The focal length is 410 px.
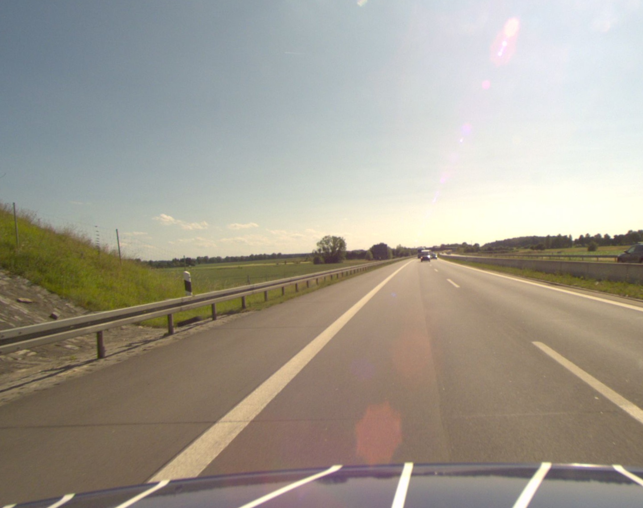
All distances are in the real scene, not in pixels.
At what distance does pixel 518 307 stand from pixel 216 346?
8.04 metres

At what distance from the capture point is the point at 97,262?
18.2 metres

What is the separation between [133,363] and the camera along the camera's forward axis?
7849 millimetres

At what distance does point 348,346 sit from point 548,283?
1490 cm

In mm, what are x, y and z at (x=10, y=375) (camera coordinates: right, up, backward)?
(-5946, -2439, -9677)

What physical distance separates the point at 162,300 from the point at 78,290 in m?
2.77

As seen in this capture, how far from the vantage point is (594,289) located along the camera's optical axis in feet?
44.8

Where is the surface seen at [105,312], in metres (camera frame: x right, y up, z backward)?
(-6.29, -1.80, -14.23)

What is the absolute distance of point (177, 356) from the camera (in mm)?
7801

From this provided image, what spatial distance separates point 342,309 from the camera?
41.9ft

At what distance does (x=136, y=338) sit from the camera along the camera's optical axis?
12915 mm

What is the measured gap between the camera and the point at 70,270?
15.8 meters

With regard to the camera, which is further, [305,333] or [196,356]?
[305,333]

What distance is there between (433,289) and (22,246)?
14917mm

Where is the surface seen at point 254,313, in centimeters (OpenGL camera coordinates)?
(-184, -185, -1337)

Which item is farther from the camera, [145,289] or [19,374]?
[145,289]

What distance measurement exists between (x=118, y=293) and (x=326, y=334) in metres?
10.0

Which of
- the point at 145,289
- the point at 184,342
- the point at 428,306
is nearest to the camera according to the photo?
the point at 184,342

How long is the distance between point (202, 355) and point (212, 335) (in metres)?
1.96

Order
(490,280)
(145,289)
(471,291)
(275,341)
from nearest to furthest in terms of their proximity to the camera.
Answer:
(275,341), (471,291), (145,289), (490,280)

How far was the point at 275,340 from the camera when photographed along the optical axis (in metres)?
8.61

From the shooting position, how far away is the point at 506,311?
1031cm

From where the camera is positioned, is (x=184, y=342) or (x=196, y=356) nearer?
(x=196, y=356)
